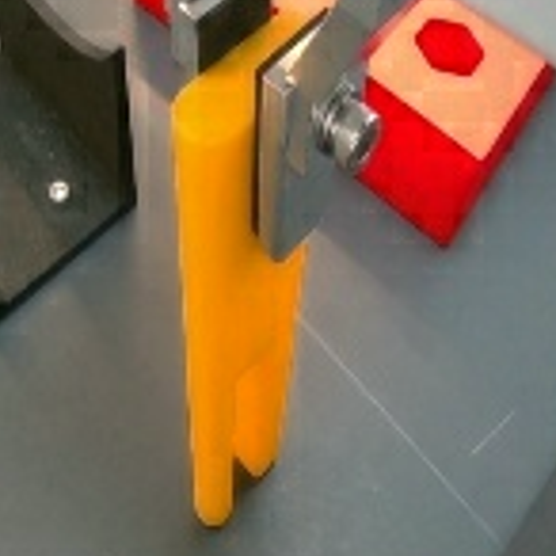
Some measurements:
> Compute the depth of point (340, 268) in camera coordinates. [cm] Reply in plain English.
Looking through the camera, point (340, 268) is about 30.3 centimetres away.
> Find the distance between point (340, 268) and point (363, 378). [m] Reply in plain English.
The 3D distance between point (340, 268) and point (363, 378) comes to 0.048 metres.
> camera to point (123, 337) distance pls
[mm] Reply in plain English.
The distance between the lens and point (123, 337) is 271 millimetres.
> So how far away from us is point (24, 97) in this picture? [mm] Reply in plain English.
In this image, the depth of point (24, 97) is roughly 322 millimetres.
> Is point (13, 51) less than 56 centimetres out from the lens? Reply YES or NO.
YES
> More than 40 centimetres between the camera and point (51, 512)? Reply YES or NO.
NO
